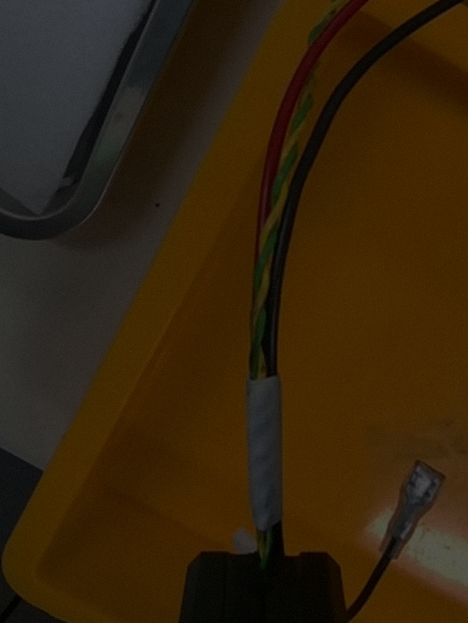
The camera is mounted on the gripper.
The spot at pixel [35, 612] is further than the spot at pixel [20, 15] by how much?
Roughly 145.2 centimetres.
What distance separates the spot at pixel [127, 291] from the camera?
Roughly 31.6 centimetres.
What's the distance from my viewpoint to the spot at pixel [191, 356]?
Roughly 32.1 centimetres.
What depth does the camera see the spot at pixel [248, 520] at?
Roughly 35.7 centimetres.
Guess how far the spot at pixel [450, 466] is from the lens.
Roughly 32.0 centimetres.
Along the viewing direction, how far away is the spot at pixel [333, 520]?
Roughly 34.6 centimetres.
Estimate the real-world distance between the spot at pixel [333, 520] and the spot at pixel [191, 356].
Roughly 11.4 centimetres.
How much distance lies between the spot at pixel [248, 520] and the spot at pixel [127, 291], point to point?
Roughly 13.9 centimetres.
